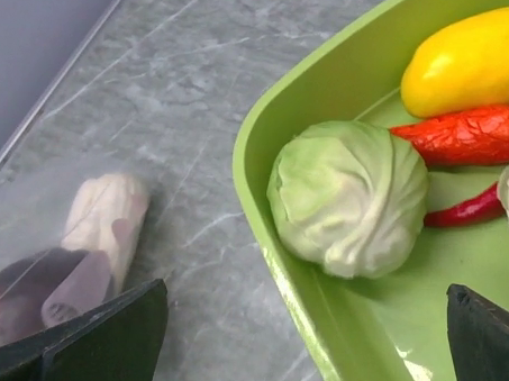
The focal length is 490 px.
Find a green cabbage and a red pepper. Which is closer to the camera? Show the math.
Green cabbage: at (347, 187), depth ≈ 25.8 cm
Red pepper: at (473, 136), depth ≈ 31.0 cm
Compare the depths: 25.8 < 31.0
Answer: green cabbage
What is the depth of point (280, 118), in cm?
31.8
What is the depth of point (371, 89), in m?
0.347
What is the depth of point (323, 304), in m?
0.292
